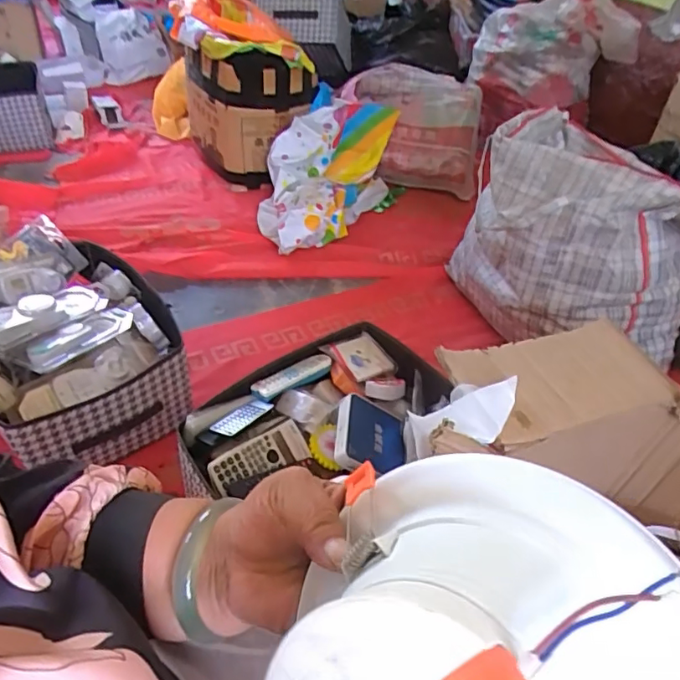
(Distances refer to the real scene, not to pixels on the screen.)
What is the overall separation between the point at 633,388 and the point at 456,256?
78.6cm

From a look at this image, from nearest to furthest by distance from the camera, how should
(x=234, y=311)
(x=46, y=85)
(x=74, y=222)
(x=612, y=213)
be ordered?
(x=612, y=213), (x=234, y=311), (x=74, y=222), (x=46, y=85)

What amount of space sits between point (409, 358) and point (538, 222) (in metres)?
0.336

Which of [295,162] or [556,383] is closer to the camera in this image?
[556,383]

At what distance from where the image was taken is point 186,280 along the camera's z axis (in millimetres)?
1430

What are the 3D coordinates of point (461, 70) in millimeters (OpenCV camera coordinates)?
(465, -1028, 2097)

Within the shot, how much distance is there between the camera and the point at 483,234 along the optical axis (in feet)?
3.842

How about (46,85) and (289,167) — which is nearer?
(289,167)

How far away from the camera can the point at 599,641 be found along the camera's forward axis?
0.171 metres

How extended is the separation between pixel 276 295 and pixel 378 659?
4.138 feet

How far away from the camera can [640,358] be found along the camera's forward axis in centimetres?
72.9

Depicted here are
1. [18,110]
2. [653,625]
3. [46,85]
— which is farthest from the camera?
[46,85]

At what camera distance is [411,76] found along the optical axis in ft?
6.017

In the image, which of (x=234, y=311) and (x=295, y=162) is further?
(x=295, y=162)

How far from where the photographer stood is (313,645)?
179 millimetres

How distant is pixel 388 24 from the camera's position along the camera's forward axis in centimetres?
252.0

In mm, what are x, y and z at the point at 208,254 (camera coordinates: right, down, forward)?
(-361, -235, 1506)

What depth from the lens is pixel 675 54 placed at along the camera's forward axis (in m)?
1.740

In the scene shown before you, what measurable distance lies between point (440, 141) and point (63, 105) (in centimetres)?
155.9

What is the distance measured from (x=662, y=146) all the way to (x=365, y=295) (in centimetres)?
86.8

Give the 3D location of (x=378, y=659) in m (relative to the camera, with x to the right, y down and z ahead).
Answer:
(0.012, 0.098, 0.168)

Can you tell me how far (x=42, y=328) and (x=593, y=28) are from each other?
70.60 inches

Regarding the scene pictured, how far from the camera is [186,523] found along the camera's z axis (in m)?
0.314
